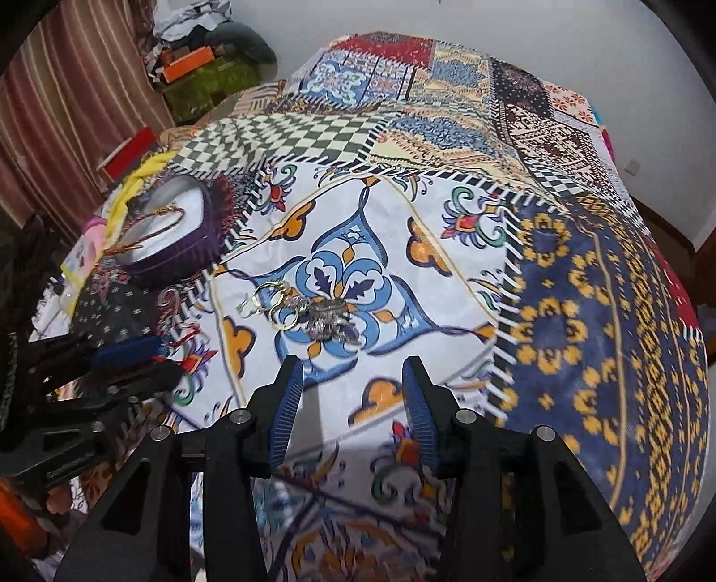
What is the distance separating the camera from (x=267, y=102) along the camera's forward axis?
0.785 meters

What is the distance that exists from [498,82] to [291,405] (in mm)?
669

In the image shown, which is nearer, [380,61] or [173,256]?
[173,256]

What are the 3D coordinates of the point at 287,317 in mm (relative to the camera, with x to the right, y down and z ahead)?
(-37, 13, 164)

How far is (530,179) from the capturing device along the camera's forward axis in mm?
228

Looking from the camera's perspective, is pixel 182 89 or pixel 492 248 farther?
pixel 182 89

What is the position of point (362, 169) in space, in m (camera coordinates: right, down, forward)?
(0.010, -0.092, 0.188)

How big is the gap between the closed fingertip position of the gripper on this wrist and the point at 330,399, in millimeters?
21

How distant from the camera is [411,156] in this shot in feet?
0.634

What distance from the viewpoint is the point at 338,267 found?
0.561 feet

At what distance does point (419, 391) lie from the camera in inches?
3.67

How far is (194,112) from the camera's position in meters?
1.156

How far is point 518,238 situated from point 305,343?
0.147 metres

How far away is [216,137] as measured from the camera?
273 mm

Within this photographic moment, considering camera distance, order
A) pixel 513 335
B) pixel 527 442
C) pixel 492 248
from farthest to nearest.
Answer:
1. pixel 492 248
2. pixel 513 335
3. pixel 527 442

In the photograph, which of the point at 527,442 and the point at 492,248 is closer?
the point at 527,442

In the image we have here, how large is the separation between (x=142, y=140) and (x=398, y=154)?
1.207m

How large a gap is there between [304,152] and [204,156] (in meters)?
0.152

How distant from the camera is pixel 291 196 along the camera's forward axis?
0.611 feet

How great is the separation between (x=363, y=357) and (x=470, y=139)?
0.250 meters

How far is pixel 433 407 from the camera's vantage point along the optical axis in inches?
3.25

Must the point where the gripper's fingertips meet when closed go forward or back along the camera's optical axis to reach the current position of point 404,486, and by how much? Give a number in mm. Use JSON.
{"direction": "back", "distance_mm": 36}

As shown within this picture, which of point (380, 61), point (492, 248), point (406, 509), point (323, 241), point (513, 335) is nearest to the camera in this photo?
point (406, 509)

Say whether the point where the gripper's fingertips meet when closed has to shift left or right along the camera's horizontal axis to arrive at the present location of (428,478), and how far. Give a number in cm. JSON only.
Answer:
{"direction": "right", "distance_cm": 3.1}

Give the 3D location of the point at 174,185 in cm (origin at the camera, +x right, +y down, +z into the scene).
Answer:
(-16.0, -10.2, 20.2)

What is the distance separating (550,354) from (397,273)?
0.321 feet

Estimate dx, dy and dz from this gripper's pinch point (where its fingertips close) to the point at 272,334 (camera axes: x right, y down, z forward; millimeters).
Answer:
(-46, -14, 28)
